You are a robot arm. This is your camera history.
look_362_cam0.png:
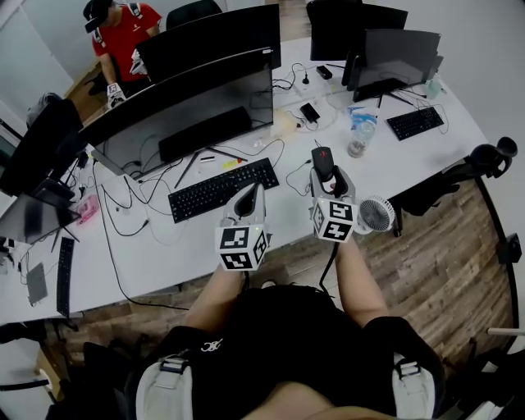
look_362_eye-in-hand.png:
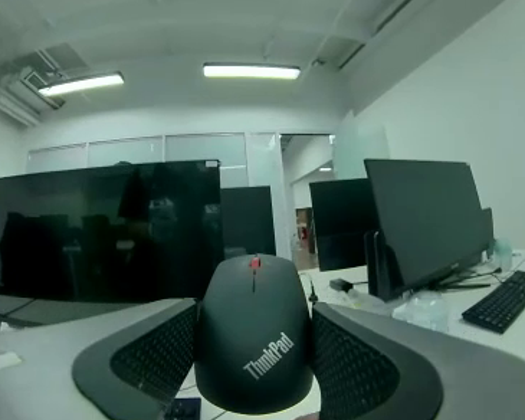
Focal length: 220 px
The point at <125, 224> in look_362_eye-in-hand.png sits 0.4 metres from the camera.
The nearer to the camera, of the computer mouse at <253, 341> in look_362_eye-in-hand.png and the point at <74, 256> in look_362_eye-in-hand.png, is the computer mouse at <253, 341> in look_362_eye-in-hand.png.
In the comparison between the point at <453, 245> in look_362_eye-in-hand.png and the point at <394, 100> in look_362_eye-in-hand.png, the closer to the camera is the point at <453, 245> in look_362_eye-in-hand.png.
